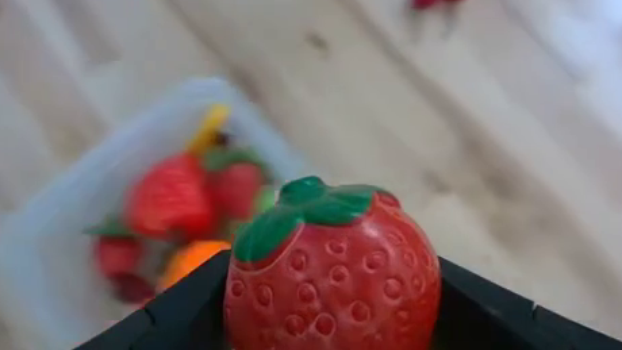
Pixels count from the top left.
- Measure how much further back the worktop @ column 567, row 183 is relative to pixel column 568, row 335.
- 27.1 cm
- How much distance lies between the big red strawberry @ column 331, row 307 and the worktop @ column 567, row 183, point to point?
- 32.6 cm
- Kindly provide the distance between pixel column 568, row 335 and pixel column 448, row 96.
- 30.3 cm
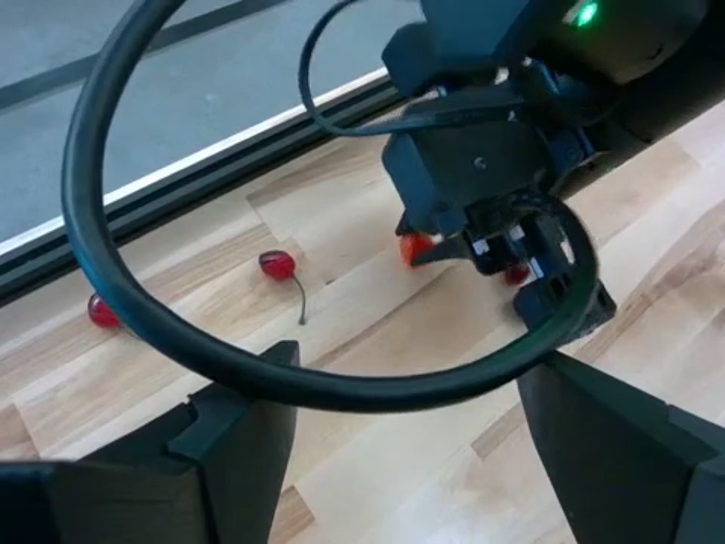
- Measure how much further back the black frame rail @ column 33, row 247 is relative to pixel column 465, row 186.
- 10.7 cm
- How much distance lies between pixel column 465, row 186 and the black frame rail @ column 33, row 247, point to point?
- 26.2 cm
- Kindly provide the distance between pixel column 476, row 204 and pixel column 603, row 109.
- 6.5 cm
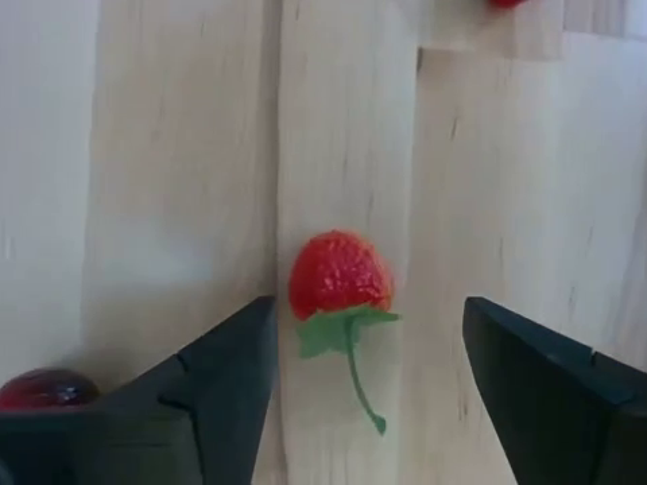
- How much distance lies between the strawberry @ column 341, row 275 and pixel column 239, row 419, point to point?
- 4.4 cm
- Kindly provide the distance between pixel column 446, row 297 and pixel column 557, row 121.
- 6.2 cm
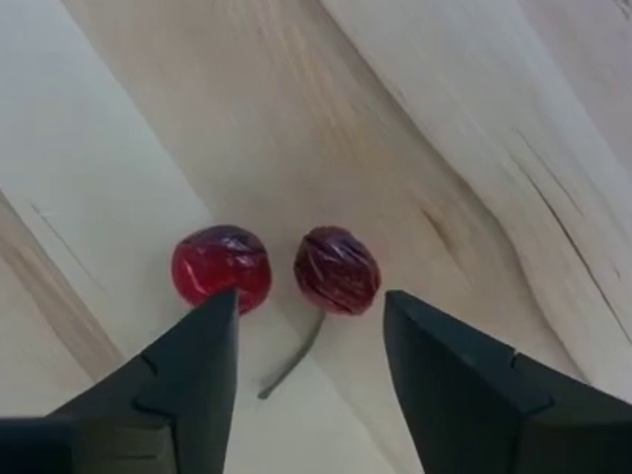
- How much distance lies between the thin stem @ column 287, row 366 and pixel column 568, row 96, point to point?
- 9.5 cm
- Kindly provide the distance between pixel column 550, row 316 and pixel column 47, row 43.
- 14.3 cm
